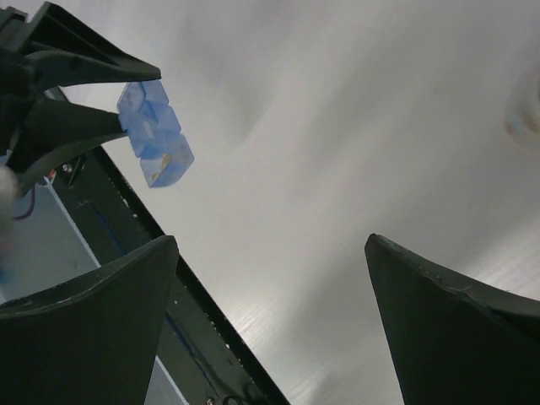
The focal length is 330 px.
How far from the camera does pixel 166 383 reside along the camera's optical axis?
0.448 m

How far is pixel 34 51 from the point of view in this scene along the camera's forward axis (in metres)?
0.174

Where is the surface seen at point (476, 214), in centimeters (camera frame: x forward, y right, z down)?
(24.4, 15.1, 0.8)

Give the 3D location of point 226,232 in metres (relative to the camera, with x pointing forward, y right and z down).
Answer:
(0.370, -0.053, 0.031)

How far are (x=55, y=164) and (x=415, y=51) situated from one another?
274 mm

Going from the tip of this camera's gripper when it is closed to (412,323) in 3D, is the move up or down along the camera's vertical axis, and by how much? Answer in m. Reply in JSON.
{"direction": "down", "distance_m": 0.020}

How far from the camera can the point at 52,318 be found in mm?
66

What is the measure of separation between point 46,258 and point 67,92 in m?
0.296

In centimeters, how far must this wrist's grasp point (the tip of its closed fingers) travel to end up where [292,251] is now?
18.3

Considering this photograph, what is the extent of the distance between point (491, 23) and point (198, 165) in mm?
295

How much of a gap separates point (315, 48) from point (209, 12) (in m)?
0.138

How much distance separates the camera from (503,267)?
9.42 inches

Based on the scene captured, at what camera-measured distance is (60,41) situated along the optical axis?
21.1 centimetres

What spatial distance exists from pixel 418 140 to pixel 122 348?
246mm

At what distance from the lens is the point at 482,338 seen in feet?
0.222

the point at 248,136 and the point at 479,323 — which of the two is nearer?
the point at 479,323

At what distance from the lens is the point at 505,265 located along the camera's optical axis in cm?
23.8

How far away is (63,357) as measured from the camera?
7.0cm

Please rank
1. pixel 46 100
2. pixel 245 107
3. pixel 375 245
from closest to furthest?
pixel 375 245, pixel 46 100, pixel 245 107

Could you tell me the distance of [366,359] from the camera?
0.301m

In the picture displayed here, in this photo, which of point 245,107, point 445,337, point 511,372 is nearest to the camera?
point 511,372

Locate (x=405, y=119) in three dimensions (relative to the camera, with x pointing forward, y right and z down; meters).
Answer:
(0.263, 0.105, -0.068)

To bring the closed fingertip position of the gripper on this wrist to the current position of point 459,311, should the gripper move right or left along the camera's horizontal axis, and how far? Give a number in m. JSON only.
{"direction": "right", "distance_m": 0.044}

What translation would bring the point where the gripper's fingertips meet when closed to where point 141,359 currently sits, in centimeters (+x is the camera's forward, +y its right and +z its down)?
(-4.0, -4.3, 3.5)

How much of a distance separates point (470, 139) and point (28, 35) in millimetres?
284

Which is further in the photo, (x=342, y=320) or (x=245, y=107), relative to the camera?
(x=245, y=107)
